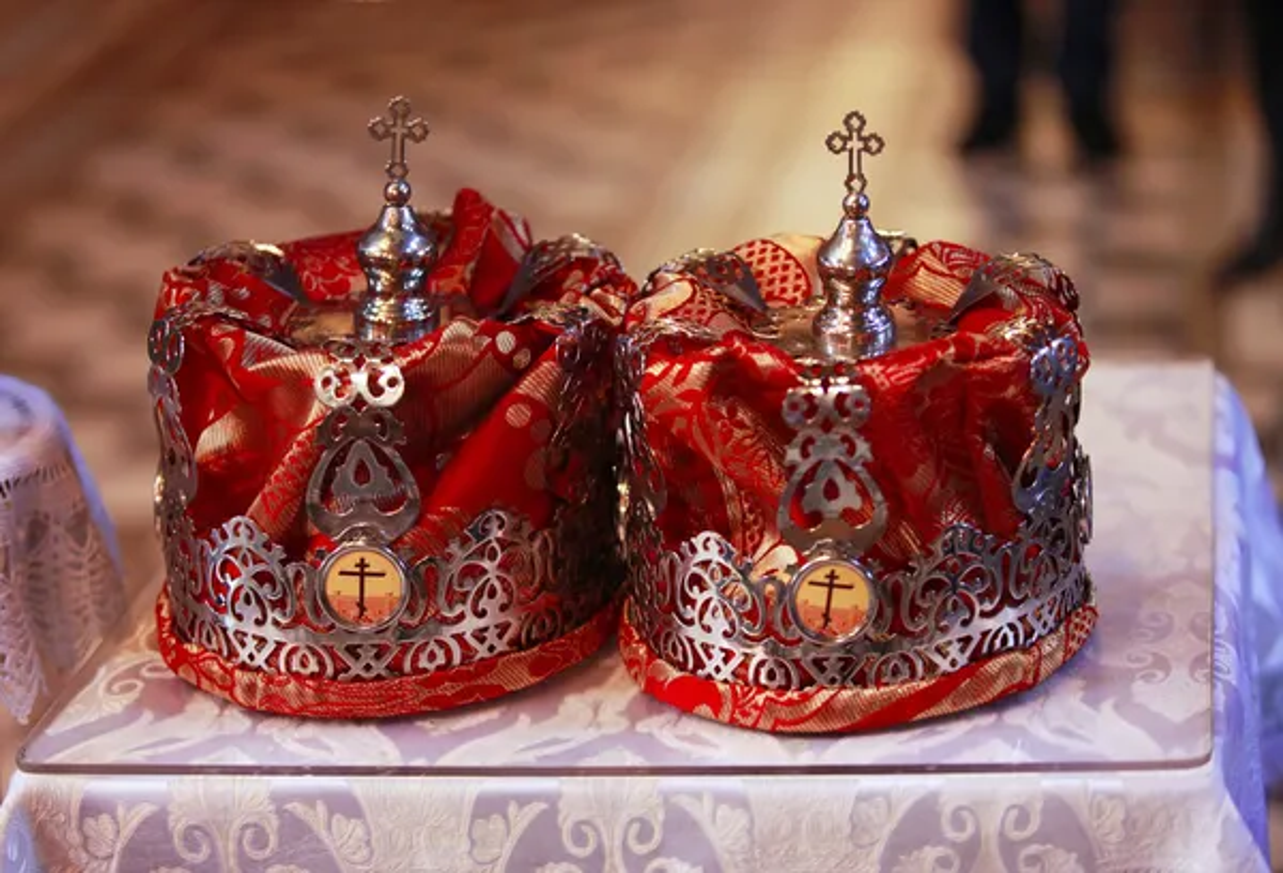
Question: Give me the range from the camera to the metal cross finial @ (856, 148).
Answer: The depth is 1.37 m.

Question: How far off is the point at (315, 583) from whoever took this picture?
Answer: About 1.34 m from the camera.

Question: How far apart, point to point, are the silver crown @ (375, 484) and the ornate metal crown @ (852, 478)?
Answer: 0.21 m

Question: How far does the camera sit from the crown base band @ (852, 698)?
Answer: The crown base band @ (852, 698) sits about 1.32 m away.

Question: Can you tell how far the ornate metal crown @ (852, 478) is from the camera?
Answer: The camera is 1.29 m from the ornate metal crown @ (852, 478).

Question: depth from camera for the silver crown @ (375, 484)
Answer: The silver crown @ (375, 484) sits about 1.33 m away.

